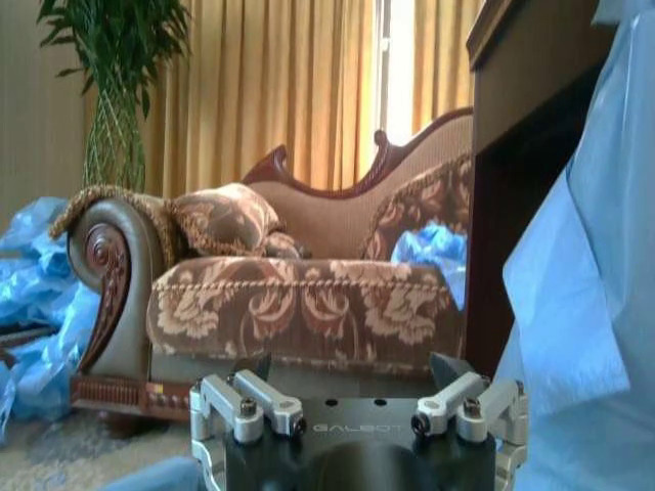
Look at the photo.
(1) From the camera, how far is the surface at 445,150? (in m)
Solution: 1.85 m
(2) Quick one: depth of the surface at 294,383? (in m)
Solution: 1.01 m
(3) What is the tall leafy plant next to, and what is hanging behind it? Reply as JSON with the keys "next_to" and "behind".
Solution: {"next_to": "sofa", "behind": "curtains"}
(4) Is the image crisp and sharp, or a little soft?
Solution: The image is a little soft, with fine details slightly blurred.
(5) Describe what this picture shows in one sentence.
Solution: A robot gripper points toward an ornate floral sofa with carved wood trim, in a room with yellowish curtains, a tall green plant and crumpled blue plastic sheeting.
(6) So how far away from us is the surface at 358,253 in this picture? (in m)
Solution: 1.61 m
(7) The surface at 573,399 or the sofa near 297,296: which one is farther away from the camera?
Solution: The sofa near 297,296
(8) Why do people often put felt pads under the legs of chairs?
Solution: Felt pads keep the legs from scratching the floor and make the chairs quieter to move.
